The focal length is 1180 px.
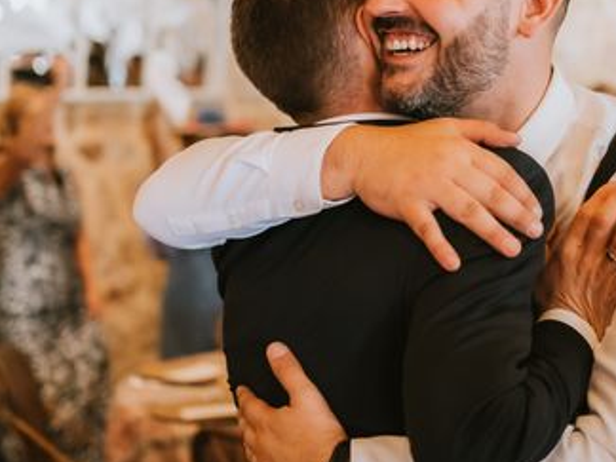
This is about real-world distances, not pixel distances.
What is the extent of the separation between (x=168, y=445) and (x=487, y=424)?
2151mm

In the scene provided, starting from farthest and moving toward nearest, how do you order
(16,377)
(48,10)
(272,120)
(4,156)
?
(272,120), (48,10), (4,156), (16,377)

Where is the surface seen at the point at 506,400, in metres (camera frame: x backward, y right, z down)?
(-1.06, 0.18, 0.15)

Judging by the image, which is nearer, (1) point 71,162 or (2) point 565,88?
(2) point 565,88

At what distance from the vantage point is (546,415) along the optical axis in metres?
1.08

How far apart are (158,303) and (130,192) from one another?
1.87ft

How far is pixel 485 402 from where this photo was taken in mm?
1062

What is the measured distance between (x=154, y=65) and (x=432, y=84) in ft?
14.0

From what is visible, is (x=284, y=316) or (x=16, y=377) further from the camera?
(x=16, y=377)

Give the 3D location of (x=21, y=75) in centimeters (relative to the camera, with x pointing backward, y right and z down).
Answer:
(-495, -116, -64)

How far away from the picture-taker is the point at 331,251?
1232 mm

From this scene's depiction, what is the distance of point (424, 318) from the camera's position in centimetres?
111

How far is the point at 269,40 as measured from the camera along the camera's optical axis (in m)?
1.35

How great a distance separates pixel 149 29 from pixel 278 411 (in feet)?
14.9

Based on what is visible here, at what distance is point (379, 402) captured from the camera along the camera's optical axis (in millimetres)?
1231

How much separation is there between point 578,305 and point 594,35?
24.8 feet

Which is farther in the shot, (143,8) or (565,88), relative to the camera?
(143,8)

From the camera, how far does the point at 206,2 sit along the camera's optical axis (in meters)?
5.82

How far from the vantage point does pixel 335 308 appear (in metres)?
1.21

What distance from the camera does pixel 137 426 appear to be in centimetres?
317

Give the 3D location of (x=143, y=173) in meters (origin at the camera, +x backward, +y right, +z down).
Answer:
(-5.73, -0.78, -0.27)

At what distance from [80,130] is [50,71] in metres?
0.43

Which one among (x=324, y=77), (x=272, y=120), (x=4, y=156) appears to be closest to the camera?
(x=324, y=77)
